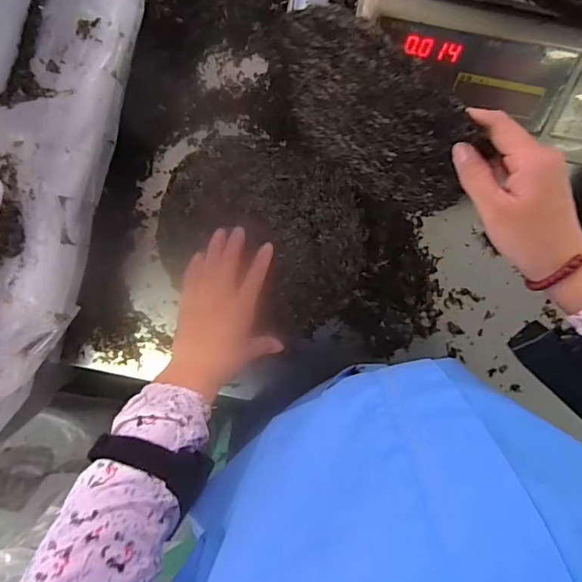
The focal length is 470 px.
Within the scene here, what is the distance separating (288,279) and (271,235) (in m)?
0.053

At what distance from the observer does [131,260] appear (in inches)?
24.79

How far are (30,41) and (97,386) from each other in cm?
50.2

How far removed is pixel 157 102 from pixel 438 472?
0.560 meters

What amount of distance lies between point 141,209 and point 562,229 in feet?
1.661

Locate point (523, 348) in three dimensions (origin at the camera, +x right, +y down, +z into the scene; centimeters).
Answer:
(16.4, 3.8, 33.5)

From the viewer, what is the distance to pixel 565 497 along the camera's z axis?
221 mm

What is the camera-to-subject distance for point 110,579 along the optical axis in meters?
0.323

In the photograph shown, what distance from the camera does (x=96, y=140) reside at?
47.2 cm

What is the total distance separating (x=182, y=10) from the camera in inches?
22.97

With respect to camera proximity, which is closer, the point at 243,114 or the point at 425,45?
the point at 425,45

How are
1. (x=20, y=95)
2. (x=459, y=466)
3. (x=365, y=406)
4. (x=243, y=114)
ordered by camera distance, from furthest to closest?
(x=243, y=114) > (x=20, y=95) > (x=365, y=406) > (x=459, y=466)

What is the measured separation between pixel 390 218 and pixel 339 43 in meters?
0.357

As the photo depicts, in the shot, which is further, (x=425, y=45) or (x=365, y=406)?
(x=425, y=45)

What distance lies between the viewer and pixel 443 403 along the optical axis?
0.931 ft

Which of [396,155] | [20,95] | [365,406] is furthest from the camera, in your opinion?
[20,95]

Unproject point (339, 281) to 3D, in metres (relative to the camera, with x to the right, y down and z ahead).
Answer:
(0.056, -0.015, 0.538)

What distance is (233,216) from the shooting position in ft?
1.750

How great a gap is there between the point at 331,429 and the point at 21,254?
33.6 cm

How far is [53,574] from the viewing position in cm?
31.6

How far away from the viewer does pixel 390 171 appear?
40.2 cm

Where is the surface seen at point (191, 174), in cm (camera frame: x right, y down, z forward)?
(-11.5, -13.9, 54.0)

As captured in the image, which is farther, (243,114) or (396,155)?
(243,114)
